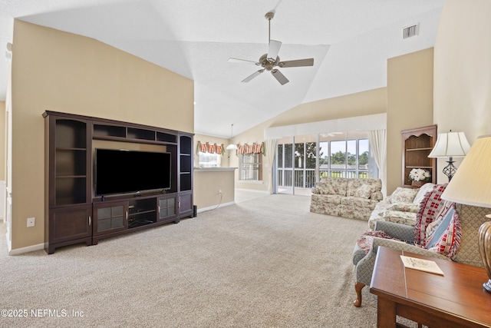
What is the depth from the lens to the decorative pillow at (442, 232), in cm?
154.5
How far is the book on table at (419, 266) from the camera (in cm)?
132.1
